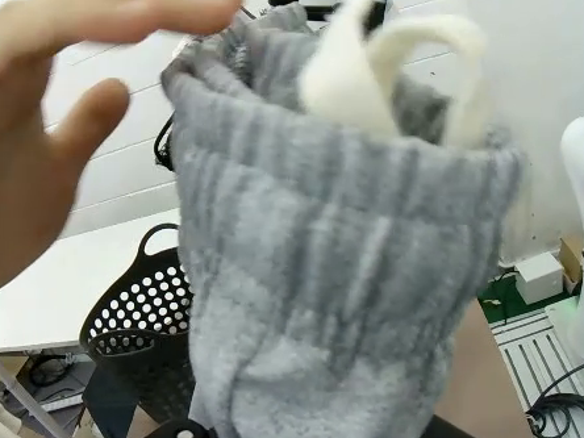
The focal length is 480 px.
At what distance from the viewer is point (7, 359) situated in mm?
2283

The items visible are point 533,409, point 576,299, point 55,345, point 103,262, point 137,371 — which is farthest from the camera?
point 103,262

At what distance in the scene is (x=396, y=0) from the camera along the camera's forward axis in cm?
152.5

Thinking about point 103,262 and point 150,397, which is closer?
point 150,397

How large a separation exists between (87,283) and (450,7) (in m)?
1.484

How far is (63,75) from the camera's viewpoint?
1621 millimetres

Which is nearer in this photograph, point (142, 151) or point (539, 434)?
point (539, 434)

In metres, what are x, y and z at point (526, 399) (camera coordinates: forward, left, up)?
(0.712, -0.409, -0.307)

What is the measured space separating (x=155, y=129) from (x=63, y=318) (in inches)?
34.60

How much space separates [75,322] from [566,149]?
42.43 inches

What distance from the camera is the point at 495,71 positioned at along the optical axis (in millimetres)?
1597

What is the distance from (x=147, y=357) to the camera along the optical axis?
1.806 feet

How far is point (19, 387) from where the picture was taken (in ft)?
5.626

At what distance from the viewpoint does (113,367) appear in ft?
1.826

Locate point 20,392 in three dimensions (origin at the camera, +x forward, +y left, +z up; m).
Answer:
(1.707, 1.143, -0.756)

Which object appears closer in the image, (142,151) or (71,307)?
(71,307)

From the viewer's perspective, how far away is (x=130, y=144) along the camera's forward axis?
68.43 inches

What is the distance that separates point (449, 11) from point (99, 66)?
4.249 feet

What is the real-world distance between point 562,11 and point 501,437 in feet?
5.211

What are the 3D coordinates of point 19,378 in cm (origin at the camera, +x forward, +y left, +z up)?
(225.6, 150.9, -90.9)

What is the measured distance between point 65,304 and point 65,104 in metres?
0.916

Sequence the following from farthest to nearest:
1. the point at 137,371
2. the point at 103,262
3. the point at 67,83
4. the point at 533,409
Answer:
the point at 67,83 → the point at 103,262 → the point at 533,409 → the point at 137,371

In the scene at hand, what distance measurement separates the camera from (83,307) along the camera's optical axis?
108.4cm
